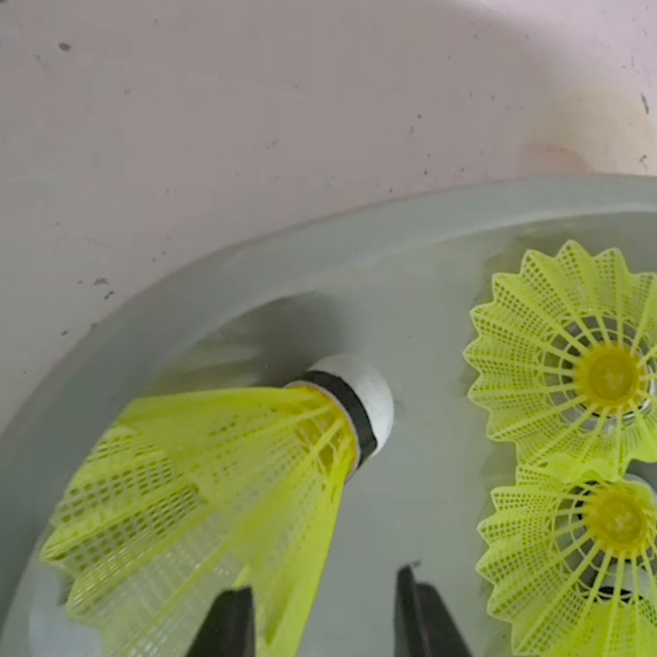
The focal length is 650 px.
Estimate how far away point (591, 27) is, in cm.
25.0
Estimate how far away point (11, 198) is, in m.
0.13
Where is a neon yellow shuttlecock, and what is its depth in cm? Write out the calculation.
Pixel: (581, 361)
Opposite edges: (568, 454), (595, 257)
Size in pixels = √((595 - 568)² + (454 - 257)²) = 199 px
Physical size ≈ 5.6 cm
Distance = focal length × physical size / size in pixels = 650 × 5.6 / 199 = 18.3 cm
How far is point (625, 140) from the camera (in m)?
0.27
